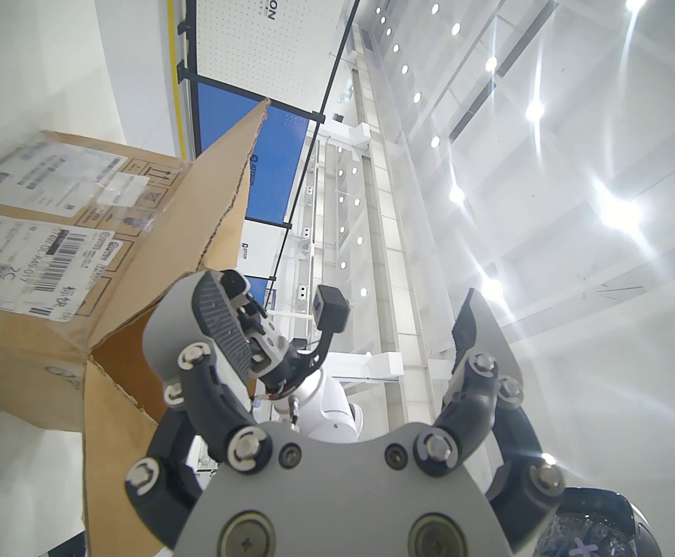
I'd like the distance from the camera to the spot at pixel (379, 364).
592.4cm.
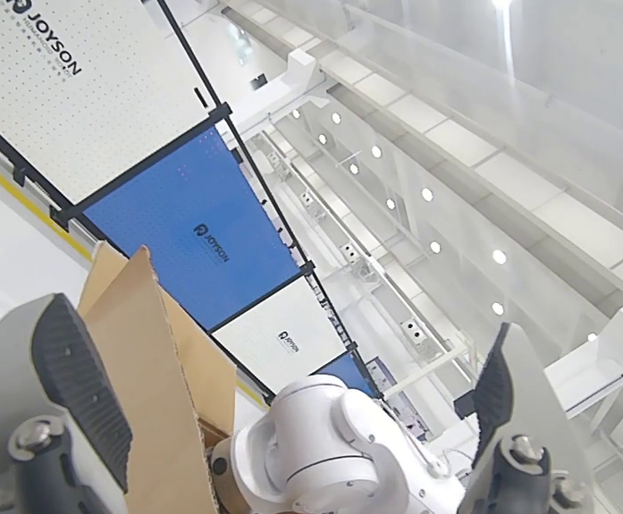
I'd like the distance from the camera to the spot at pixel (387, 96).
683.3cm.
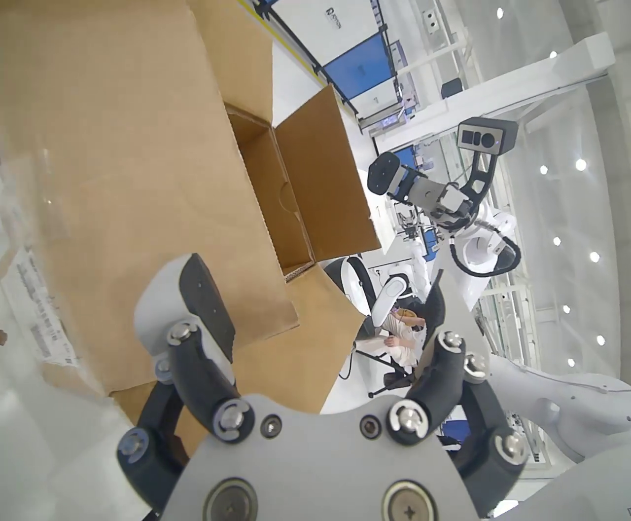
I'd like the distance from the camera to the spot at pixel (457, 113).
440.6cm.
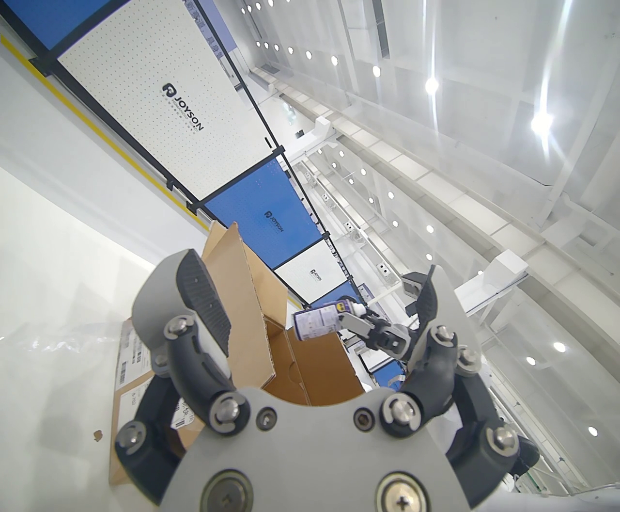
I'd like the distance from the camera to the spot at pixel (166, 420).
7.0cm.
